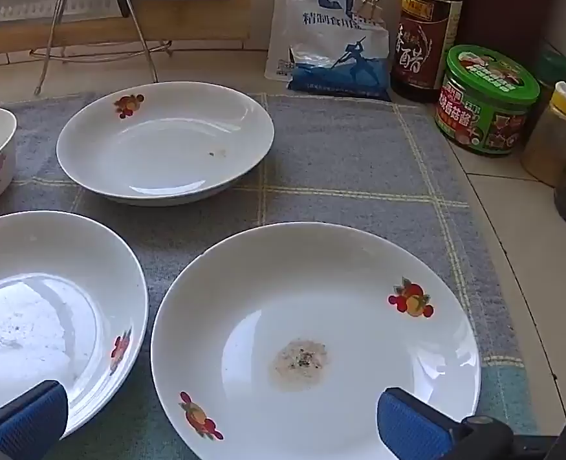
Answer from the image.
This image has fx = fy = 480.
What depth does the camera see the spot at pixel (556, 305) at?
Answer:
~32.7 cm.
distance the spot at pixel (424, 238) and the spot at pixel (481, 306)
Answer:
~7.2 cm.
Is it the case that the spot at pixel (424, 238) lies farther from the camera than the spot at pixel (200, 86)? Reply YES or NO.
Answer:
NO.
